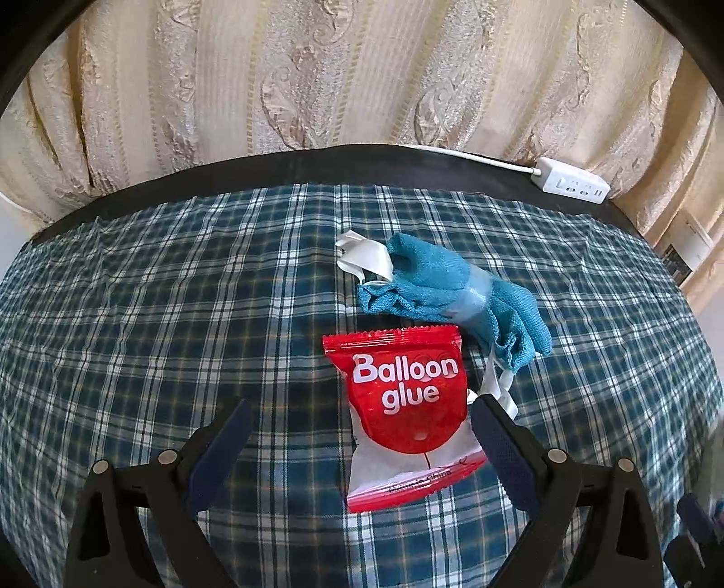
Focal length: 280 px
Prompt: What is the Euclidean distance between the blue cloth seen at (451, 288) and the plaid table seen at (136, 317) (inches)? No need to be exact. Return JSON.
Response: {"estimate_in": 8}

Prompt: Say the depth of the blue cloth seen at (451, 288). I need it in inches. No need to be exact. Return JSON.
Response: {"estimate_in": 5}

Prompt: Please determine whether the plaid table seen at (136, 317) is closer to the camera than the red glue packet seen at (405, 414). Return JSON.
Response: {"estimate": false}

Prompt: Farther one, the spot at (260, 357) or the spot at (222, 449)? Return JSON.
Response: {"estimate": "spot at (260, 357)"}

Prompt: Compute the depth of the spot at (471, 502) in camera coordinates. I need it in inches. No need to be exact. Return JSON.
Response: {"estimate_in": 4}

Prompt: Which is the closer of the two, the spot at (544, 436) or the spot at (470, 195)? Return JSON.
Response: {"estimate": "spot at (544, 436)"}

